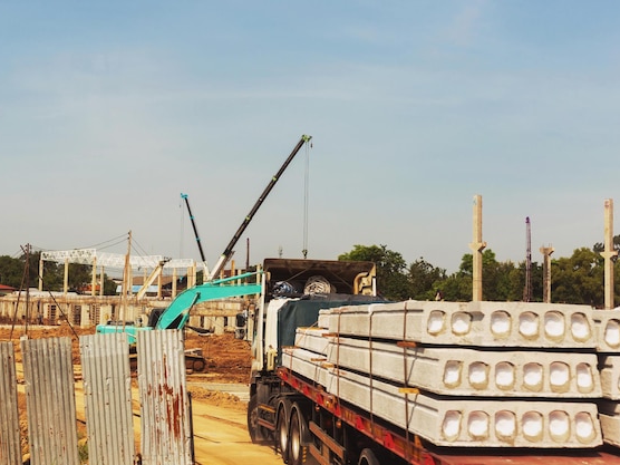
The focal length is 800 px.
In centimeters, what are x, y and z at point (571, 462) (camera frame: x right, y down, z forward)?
(220, 194, 678)

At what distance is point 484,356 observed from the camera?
22.5ft

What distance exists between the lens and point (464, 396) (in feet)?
22.5

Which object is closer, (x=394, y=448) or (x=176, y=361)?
(x=394, y=448)

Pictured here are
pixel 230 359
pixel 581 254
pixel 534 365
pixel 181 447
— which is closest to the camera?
pixel 534 365

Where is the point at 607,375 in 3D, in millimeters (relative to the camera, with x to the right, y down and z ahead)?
(2615, 1256, 7080)

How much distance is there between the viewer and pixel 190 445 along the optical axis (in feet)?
40.5

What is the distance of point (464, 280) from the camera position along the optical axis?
73350mm

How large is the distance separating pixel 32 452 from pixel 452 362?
7253 mm

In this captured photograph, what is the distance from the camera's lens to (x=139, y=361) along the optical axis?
40.4ft

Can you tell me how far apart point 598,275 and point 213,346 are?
31595mm

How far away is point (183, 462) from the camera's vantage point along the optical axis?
1229 centimetres

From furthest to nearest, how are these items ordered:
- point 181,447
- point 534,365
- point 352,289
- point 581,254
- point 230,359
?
point 581,254 > point 230,359 > point 352,289 > point 181,447 > point 534,365

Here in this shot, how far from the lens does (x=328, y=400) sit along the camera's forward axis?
11.1 meters

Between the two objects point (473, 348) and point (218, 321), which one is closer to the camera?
point (473, 348)

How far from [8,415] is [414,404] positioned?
23.0 feet

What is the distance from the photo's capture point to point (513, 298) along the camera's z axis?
5933 centimetres

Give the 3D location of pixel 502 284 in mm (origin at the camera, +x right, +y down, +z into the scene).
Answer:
(16995, 4635, 70957)

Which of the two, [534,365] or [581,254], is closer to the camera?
[534,365]

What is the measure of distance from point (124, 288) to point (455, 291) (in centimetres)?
4847

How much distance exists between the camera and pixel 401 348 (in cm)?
787

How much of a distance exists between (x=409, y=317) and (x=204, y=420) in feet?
45.3

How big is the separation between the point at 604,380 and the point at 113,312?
65681 mm
